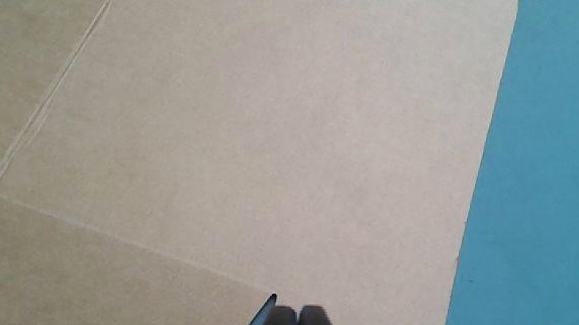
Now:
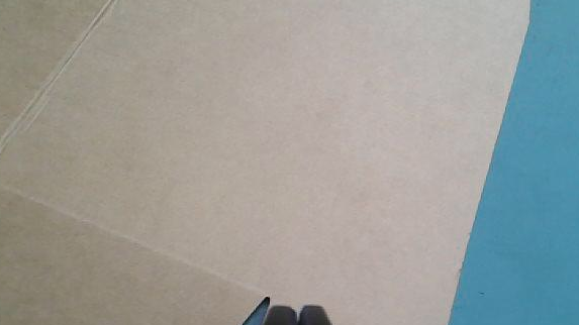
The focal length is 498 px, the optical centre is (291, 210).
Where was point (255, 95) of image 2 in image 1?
[250, 97]
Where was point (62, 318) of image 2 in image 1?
out of view
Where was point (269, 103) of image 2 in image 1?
[265, 104]
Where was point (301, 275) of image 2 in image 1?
[305, 271]
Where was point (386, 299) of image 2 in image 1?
[387, 290]
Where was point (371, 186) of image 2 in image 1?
[367, 181]
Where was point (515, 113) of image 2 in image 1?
[504, 102]
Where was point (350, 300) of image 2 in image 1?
[352, 292]
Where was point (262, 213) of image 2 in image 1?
[264, 213]
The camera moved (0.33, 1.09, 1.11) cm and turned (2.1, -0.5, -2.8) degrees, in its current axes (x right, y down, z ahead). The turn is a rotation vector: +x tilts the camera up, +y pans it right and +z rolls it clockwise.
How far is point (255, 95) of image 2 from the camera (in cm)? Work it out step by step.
Same point in image 1: (250, 97)
Lens distortion: small
Corrected for the turn = (250, 97) rotated by (-2.1, 0.5, 2.8) degrees = (260, 114)
Shift in y = 114 - 95 = 19 px
Pixels from centre = 114 - 210 = -96 px
Depth = (focal length * move down - pixels from centre * move ahead) / shift = (498 * 1.09 - (-96) * 1.11) / 19 = (542.82 - (-106.56)) / 19 = 649.38 / 19 = 34.2 cm
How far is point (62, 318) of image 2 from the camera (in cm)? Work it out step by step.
Same point in image 1: out of view, so can't triangulate
Depth ~ 26.6 cm
